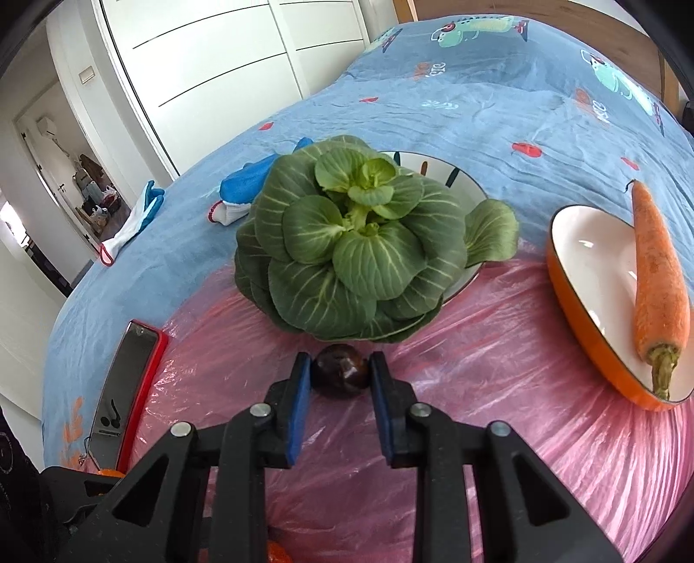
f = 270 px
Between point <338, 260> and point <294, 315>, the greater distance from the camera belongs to point <294, 315>.
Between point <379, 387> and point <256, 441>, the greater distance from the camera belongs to point <379, 387>.
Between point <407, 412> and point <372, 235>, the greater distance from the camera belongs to point <372, 235>.
